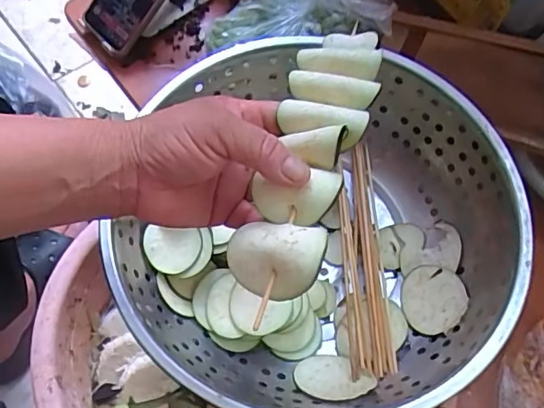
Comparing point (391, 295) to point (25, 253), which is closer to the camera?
point (391, 295)

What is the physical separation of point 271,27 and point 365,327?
0.331 meters

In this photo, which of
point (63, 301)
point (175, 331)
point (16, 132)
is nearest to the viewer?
point (16, 132)

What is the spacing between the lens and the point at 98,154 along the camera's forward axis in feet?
0.976

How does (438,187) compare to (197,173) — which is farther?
(438,187)

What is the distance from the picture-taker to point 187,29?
634 mm

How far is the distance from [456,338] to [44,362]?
40.0cm

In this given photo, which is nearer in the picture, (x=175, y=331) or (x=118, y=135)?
(x=118, y=135)

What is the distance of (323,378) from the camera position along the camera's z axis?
0.453 m

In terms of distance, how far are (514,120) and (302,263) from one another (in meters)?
0.324

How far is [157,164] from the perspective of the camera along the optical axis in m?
0.300

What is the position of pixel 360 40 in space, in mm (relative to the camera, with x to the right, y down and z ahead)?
(60, -112, 373)

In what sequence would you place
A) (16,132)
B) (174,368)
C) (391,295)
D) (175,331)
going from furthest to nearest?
(391,295)
(175,331)
(174,368)
(16,132)

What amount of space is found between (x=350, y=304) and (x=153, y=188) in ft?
0.839

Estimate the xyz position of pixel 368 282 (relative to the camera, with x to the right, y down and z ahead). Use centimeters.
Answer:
(8.7, 7.2, 50.2)

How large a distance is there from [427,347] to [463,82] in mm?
264

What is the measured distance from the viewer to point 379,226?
539 millimetres

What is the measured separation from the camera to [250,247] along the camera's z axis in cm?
31.1

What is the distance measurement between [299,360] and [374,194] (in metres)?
0.179

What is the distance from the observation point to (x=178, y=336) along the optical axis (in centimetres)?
43.9

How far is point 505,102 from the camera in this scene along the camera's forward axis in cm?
51.5

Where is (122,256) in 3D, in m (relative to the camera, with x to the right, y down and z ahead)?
(-0.122, 0.043, 0.436)

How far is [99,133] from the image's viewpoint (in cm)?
30.3
